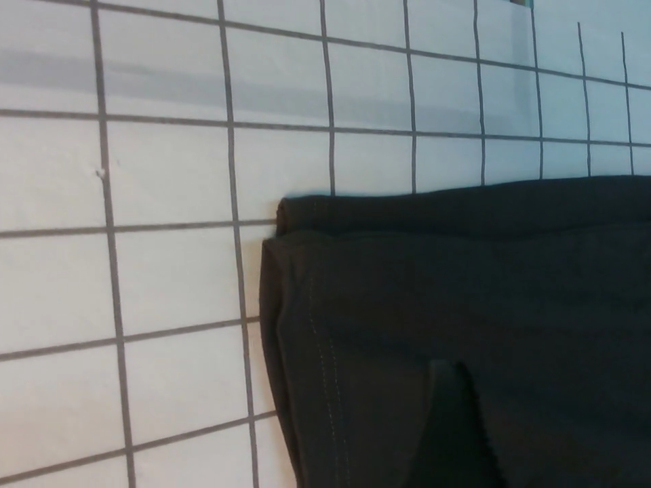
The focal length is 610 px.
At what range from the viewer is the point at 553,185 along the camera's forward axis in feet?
1.137

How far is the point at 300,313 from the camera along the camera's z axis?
246 millimetres

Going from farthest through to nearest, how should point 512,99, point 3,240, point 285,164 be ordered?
point 512,99
point 285,164
point 3,240

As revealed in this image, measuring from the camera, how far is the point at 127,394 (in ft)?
0.715

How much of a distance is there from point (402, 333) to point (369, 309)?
0.022m

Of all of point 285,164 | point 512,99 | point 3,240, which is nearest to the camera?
point 3,240

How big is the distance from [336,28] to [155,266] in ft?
0.433

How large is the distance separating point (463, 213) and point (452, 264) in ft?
0.100

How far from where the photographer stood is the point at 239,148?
0.799 feet

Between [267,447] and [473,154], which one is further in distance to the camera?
[473,154]

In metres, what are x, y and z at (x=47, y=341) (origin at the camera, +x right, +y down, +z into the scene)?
(-0.091, 0.032, 0.206)

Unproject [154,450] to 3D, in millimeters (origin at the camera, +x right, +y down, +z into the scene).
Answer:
(-61, 74, 222)

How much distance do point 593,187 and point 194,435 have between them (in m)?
0.272

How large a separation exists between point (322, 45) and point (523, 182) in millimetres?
138

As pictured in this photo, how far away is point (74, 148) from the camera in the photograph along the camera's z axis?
21.3 centimetres

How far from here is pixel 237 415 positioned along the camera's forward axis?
0.776 feet

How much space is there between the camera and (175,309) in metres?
0.227

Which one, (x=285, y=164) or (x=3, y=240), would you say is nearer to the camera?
(x=3, y=240)

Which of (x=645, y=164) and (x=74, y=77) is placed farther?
(x=645, y=164)

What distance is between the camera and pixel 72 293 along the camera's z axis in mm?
210

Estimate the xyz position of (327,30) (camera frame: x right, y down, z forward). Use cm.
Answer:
(0.1, -9.4, 27.0)

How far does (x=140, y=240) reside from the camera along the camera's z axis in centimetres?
22.2

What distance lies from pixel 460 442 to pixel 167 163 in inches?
6.77
